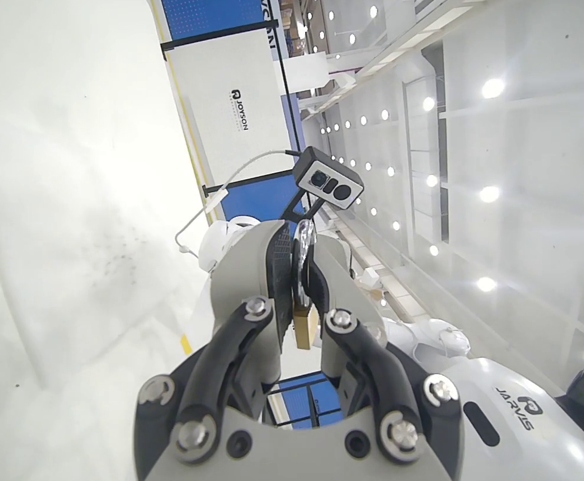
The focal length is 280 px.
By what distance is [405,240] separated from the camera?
20.165 ft

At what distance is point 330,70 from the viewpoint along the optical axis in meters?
5.33

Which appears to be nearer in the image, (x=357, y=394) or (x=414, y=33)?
(x=357, y=394)

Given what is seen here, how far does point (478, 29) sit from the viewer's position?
370.8 centimetres

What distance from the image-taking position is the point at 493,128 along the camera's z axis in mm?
3910

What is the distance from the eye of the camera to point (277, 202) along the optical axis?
10.527 ft

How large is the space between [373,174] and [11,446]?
6.90m

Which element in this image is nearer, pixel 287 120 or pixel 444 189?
pixel 287 120

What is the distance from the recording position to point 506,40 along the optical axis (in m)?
3.43

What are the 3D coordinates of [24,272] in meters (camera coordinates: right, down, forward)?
(-0.197, 0.023, 0.204)

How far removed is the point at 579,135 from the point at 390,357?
4645 mm

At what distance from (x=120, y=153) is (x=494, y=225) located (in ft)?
16.96

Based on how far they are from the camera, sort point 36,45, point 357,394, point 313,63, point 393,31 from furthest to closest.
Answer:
point 313,63
point 393,31
point 36,45
point 357,394

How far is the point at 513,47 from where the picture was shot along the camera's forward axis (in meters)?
3.37

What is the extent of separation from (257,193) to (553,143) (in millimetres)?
3750

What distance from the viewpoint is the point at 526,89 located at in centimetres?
338.6

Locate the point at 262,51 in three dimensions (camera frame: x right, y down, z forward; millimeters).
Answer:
(-293, -1834, 2753)

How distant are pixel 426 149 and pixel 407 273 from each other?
2677 millimetres

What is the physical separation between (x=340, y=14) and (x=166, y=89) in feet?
21.63

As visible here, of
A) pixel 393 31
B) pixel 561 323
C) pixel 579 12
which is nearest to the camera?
pixel 579 12

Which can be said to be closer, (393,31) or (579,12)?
(579,12)

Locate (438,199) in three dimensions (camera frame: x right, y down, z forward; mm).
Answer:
(2711, -765, 5076)

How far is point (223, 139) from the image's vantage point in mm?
3024
